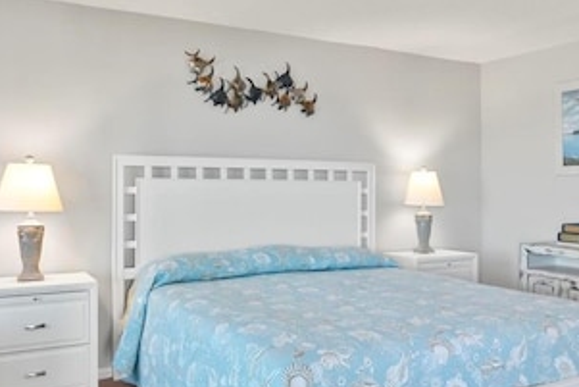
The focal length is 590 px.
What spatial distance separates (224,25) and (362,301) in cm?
223

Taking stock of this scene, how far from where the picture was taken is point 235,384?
204 centimetres

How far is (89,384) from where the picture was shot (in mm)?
3143

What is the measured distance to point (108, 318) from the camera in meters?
3.64

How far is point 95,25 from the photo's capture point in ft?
12.0

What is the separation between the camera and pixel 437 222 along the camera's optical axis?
511cm

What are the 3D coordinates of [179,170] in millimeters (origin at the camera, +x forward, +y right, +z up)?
(3889, -736, 150)

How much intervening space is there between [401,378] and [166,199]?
217cm

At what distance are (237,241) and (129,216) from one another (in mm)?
741

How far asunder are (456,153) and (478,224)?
68 centimetres

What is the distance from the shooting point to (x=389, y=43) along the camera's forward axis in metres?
4.61

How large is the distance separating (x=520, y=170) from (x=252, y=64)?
7.96 ft

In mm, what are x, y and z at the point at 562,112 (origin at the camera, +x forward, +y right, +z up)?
(4651, 2082, 613)

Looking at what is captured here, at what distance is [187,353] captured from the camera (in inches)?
98.3

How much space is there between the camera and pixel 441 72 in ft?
16.9

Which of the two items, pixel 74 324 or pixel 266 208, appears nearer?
pixel 74 324

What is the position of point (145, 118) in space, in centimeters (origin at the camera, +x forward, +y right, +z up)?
(379, -94, 48)

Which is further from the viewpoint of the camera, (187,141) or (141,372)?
(187,141)

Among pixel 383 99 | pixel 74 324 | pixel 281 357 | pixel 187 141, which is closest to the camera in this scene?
pixel 281 357

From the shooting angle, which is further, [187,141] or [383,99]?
[383,99]

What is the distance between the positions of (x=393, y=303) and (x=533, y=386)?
0.68 meters

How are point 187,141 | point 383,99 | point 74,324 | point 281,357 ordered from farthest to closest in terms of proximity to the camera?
point 383,99 > point 187,141 > point 74,324 > point 281,357

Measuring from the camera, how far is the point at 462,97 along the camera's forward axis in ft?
17.3
